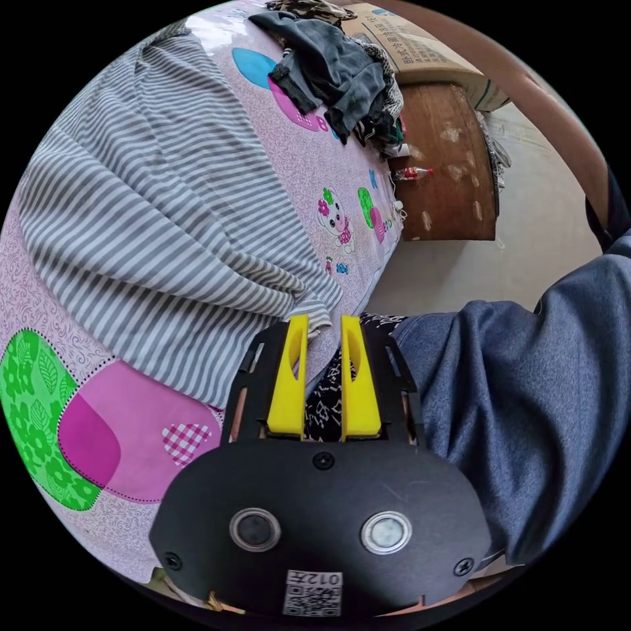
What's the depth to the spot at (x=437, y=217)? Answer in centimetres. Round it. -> 91 cm
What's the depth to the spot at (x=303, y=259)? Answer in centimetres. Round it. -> 23 cm
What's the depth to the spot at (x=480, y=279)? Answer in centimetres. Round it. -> 147 cm
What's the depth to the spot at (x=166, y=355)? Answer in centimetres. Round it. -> 11 cm
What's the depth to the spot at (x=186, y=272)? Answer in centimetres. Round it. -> 10 cm
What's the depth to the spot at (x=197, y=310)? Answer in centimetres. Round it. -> 13 cm
